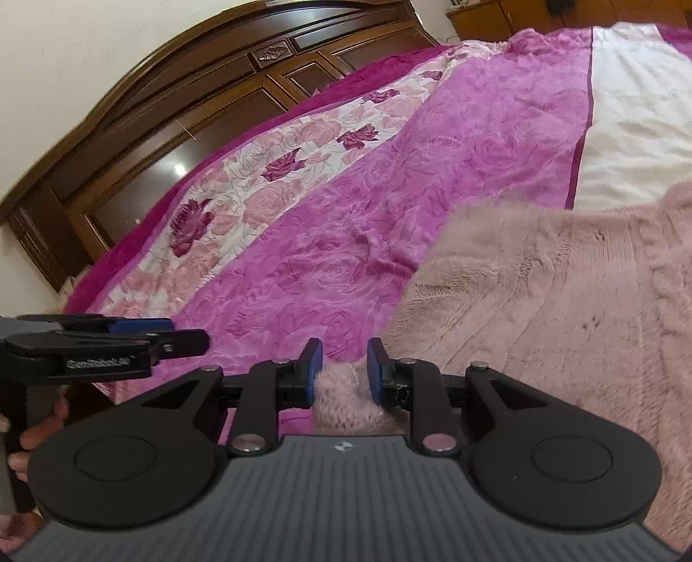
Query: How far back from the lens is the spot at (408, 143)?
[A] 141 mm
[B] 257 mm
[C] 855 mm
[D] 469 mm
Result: D
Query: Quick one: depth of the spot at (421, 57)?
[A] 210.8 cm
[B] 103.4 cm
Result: B
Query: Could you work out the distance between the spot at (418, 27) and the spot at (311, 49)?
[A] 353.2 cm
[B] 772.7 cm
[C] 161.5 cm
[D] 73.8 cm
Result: D
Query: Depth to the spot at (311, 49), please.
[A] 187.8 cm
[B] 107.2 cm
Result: B
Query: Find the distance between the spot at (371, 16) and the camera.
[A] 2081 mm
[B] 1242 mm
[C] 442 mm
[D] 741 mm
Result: B
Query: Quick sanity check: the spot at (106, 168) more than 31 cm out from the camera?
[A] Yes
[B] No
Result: A
